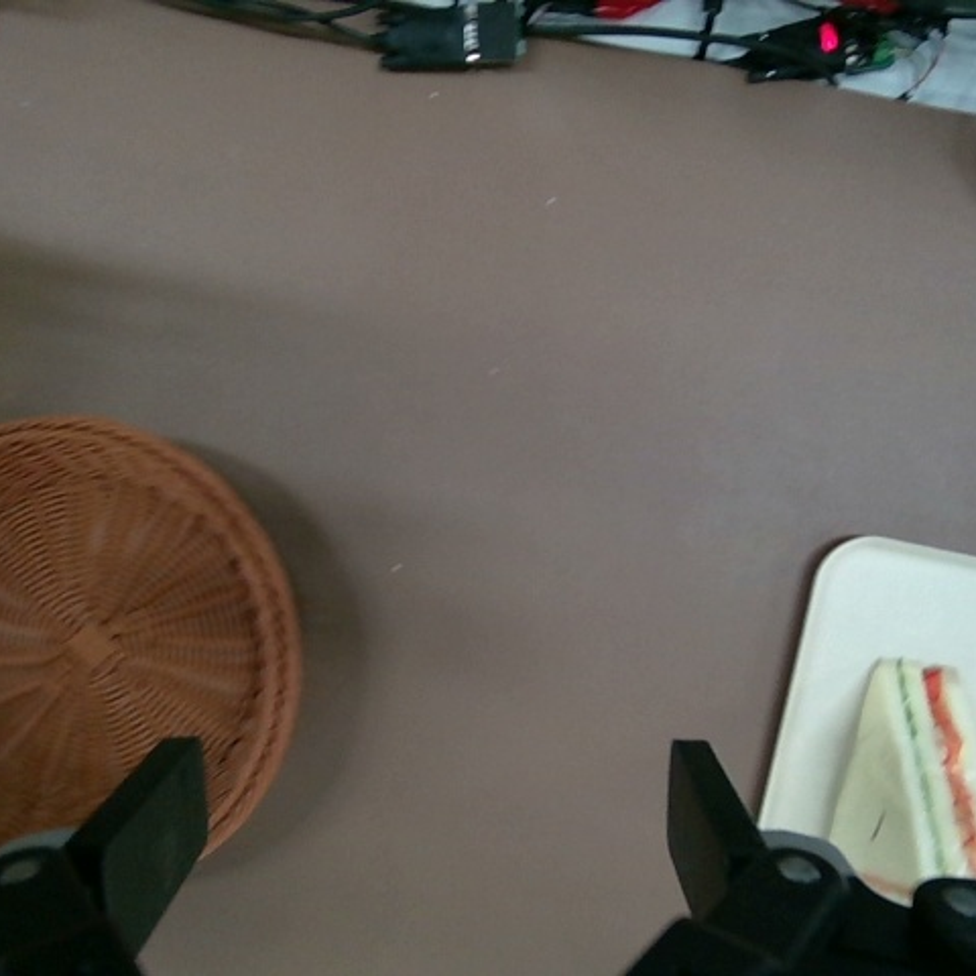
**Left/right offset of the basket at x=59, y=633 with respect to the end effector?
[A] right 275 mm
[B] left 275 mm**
[B] left 275 mm

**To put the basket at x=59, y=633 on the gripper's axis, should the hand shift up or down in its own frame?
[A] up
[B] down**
[B] down

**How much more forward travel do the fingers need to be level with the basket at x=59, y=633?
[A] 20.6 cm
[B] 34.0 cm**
[B] 34.0 cm

